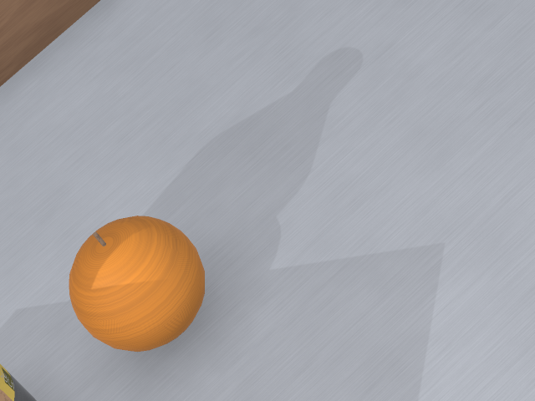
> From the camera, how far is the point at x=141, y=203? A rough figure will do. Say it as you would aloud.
Ninety-eight centimetres.
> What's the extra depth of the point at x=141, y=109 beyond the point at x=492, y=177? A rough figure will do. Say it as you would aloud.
Twenty-one centimetres.
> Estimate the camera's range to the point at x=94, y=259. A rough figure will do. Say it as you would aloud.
Eighty-five centimetres.
